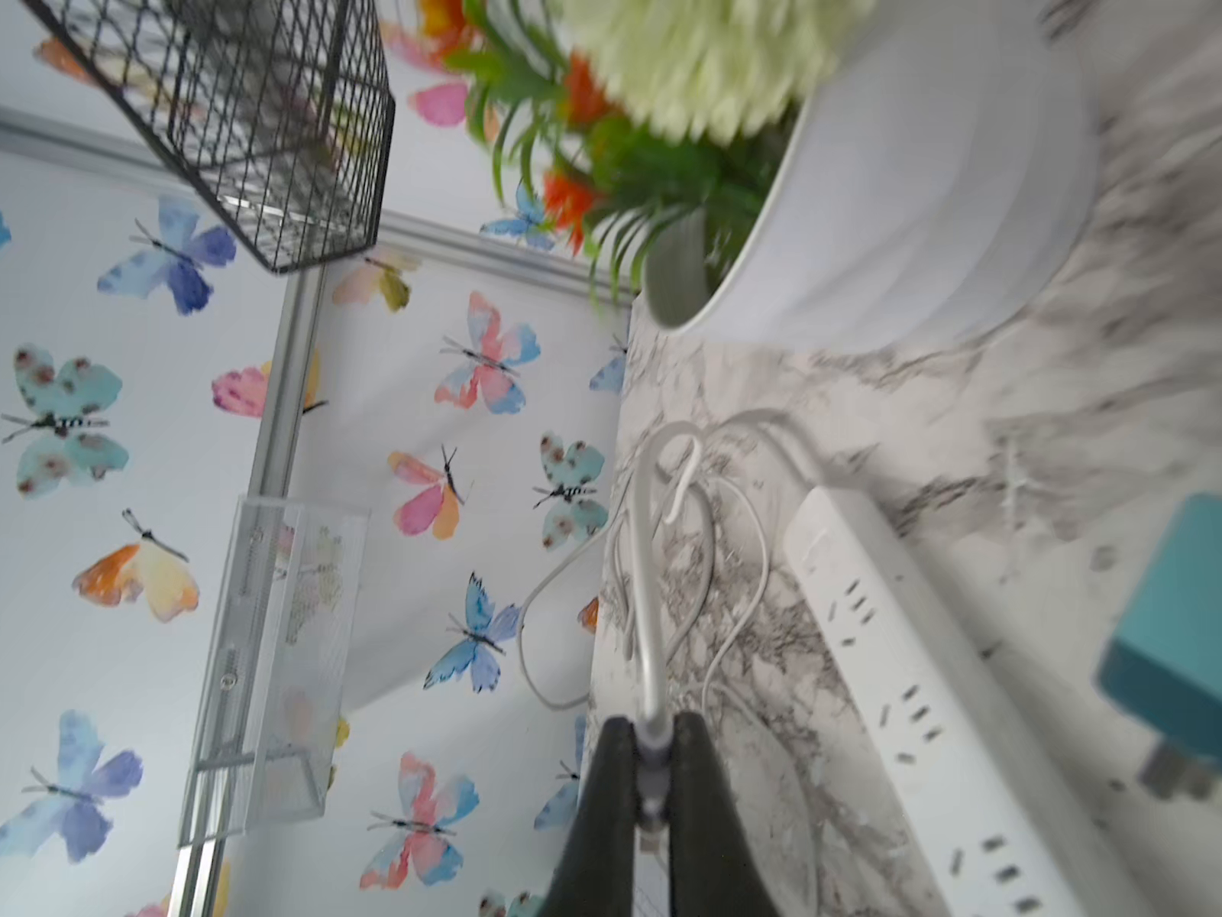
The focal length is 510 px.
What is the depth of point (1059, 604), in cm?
15.8
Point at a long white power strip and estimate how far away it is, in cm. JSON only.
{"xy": [1014, 848], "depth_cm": 13.7}
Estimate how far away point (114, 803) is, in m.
0.544
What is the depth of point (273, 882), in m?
0.585
